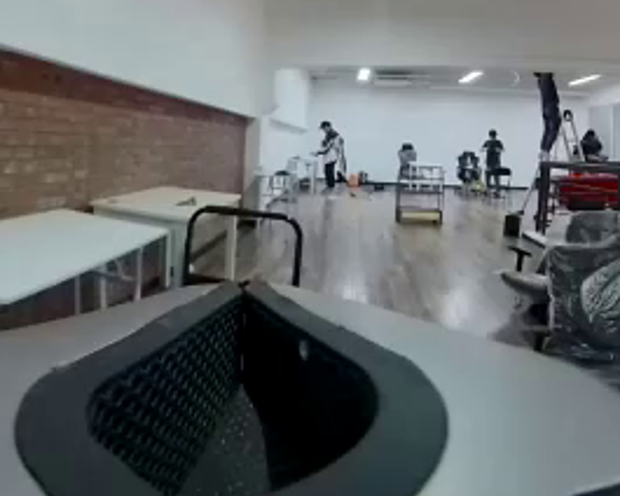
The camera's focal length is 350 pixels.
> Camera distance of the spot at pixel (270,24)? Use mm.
The spot at pixel (270,24) sits about 3894 millimeters away.
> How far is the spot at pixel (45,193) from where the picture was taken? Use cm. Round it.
133 centimeters, roughly.
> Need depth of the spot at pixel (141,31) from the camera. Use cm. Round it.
I'd estimate 154 centimeters.
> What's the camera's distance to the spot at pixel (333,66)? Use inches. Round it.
It's roughly 158 inches from the lens.
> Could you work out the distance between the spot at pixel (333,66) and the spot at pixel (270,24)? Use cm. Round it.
~102 centimeters
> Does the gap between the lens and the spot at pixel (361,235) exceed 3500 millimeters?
Yes.
